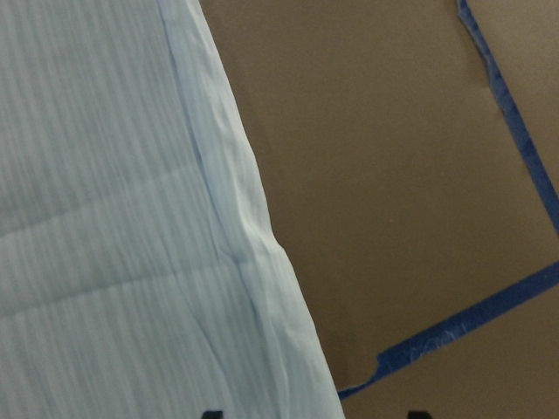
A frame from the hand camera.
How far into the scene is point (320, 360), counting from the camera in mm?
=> 168
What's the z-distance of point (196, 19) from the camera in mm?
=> 185
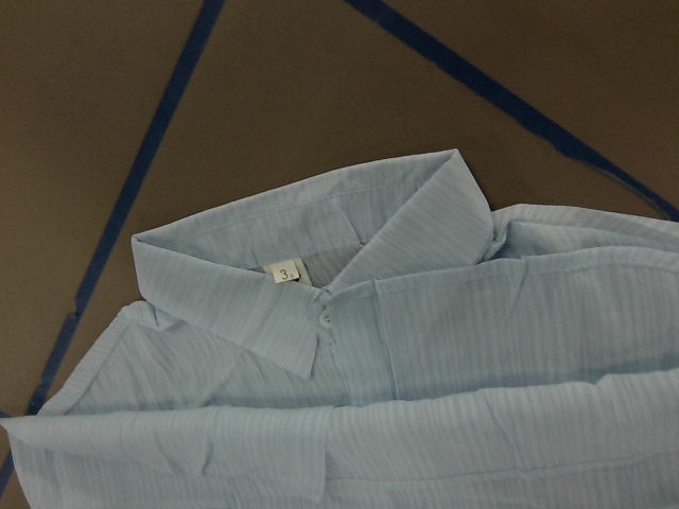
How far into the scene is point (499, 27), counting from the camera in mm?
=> 231
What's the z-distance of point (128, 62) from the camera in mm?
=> 274
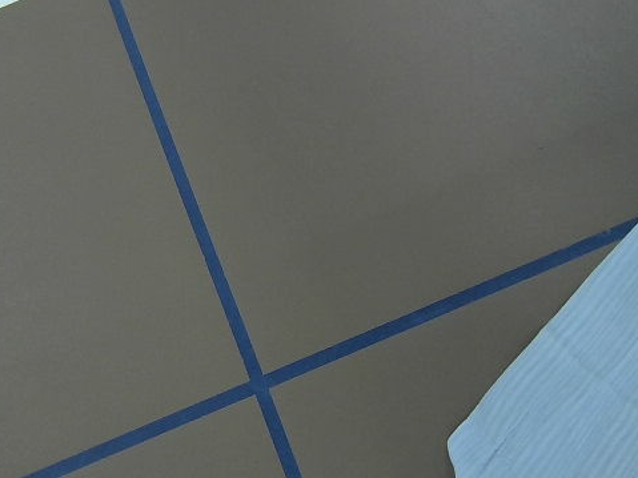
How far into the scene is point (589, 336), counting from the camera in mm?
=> 425
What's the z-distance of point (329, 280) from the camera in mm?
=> 450
